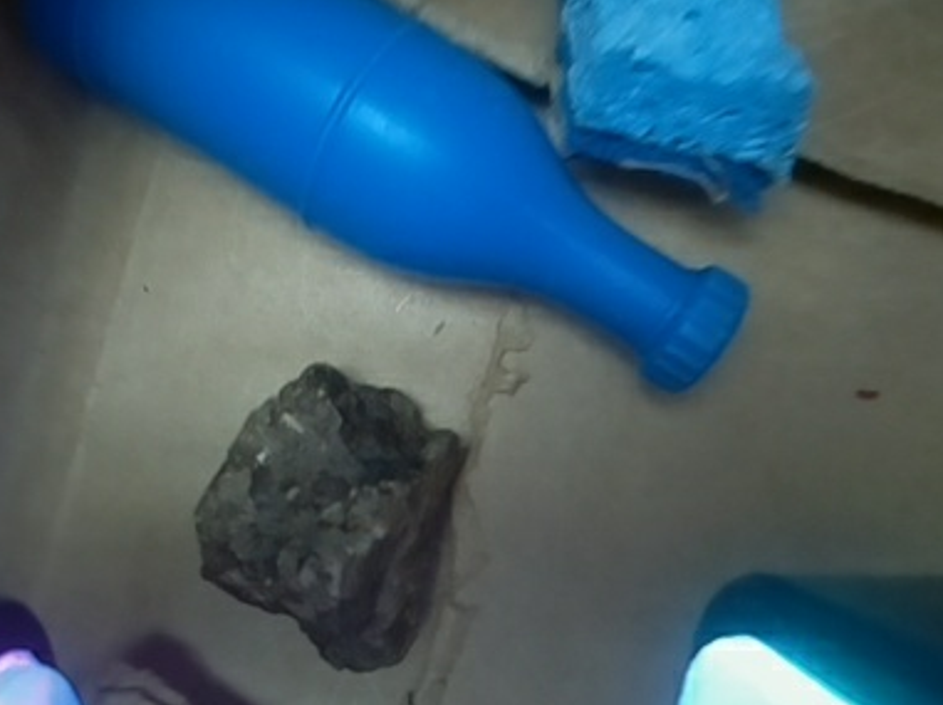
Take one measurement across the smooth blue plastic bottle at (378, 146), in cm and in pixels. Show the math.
True size ≈ 3.1 cm
Edges: (326, 234), (445, 37)
Apparent size = √((445 - 326)² + (234 - 37)²) = 230 px
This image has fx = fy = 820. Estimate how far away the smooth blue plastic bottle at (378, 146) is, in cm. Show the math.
Depth = focal length · true size / apparent size = 820 · 3.1 / 230 = 11.1 cm
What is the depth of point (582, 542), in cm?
12.1
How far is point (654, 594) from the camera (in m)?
0.119
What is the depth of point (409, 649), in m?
0.111
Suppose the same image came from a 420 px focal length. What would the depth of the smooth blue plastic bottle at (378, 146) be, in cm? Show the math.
Depth = focal length · true size / apparent size = 420 · 3.1 / 230 = 5.7 cm
